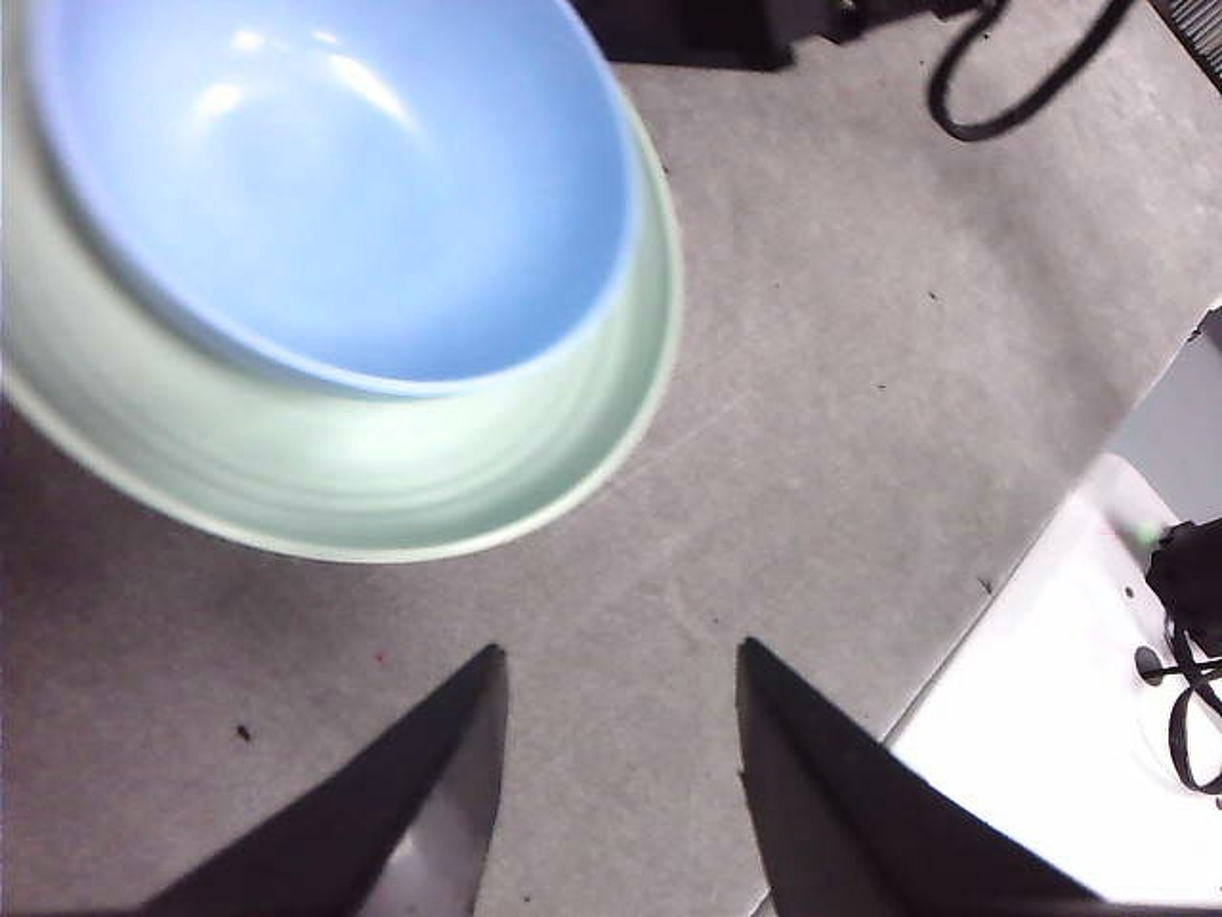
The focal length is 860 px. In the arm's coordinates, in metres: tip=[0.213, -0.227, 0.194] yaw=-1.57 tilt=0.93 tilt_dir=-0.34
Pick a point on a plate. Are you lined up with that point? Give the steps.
Plate: pixel (346, 480)
Where the gripper would land if lowered straight down: (399, 813)
Error right in the image: about -0.036 m
Error up in the image: about 0.070 m
Image right, in the arm's axes = (cos(yaw), sin(yaw)) = (cos(-1.57), sin(-1.57)) = (0.001, -1.000)
Image up, in the arm's axes = (-sin(yaw), cos(yaw)) = (1.000, 0.001)
Move = error right * image right + error up * image up = -0.036 * (0.001, -1.000) + 0.070 * (1.000, 0.001) = (0.070, 0.036) m
Target = tip + move = (0.213, -0.227) + (0.070, 0.036) = (0.283, -0.191) m
Distance to move = sqrt(0.070^2 + 0.036^2) = 0.079 m
Lined up (within 0.02 m)? 0.079 >= 0.02, so no
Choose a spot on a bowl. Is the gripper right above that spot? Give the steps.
Bowl: pixel (325, 172)
Where the gripper would land if lowered straight down: (399, 813)
Error right in the image: about -0.056 m
Error up in the image: about 0.161 m
Image right, in the arm's axes = (cos(yaw), sin(yaw)) = (cos(-1.57), sin(-1.57)) = (0.001, -1.000)
Image up, in the arm's axes = (-sin(yaw), cos(yaw)) = (1.000, 0.001)
Move = error right * image right + error up * image up = -0.056 * (0.001, -1.000) + 0.161 * (1.000, 0.001) = (0.161, 0.056) m
Target = tip + move = (0.213, -0.227) + (0.161, 0.056) = (0.374, -0.171) m
Distance to move = sqrt(0.161^2 + 0.056^2) = 0.170 m
Lined up (within 0.02 m)? 0.170 >= 0.02, so no
